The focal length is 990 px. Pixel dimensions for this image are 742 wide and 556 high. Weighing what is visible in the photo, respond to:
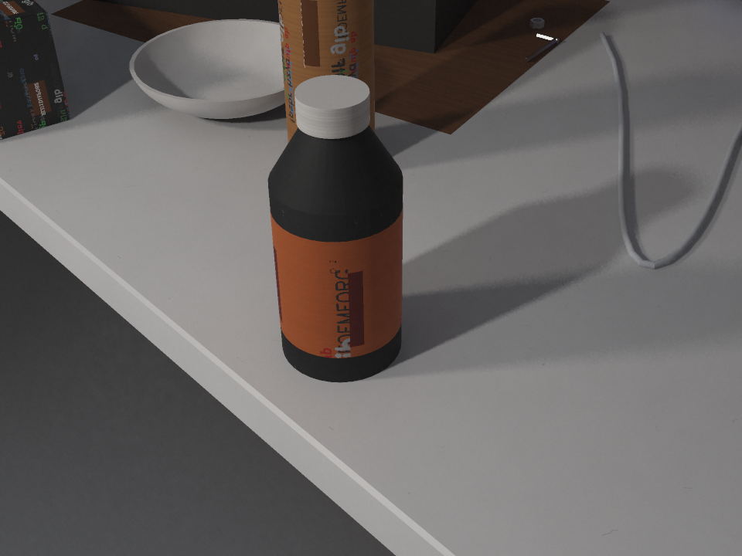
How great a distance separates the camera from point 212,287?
0.509 m

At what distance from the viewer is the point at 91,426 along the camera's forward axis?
1458 mm

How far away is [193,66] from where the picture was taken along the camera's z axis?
27.51 inches

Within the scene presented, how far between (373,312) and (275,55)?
32.9 centimetres

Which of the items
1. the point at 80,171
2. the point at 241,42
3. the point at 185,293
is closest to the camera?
the point at 185,293

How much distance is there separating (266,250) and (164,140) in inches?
5.61

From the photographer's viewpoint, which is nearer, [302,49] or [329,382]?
[329,382]

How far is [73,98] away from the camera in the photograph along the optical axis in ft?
2.228

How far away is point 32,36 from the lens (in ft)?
2.006

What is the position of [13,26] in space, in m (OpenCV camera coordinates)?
(-0.218, -0.153, 0.602)

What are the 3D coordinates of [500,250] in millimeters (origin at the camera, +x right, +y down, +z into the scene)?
(70, -15, 531)

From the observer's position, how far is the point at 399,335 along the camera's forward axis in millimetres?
461

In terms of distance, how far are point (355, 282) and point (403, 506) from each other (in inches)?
3.73

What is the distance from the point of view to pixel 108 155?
61.7 centimetres

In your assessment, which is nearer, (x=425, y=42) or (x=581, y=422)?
(x=581, y=422)

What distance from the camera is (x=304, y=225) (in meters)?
0.402

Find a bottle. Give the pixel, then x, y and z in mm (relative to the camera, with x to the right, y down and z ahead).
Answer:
(337, 236), at (-14, -17, 402)

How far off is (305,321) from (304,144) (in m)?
0.082
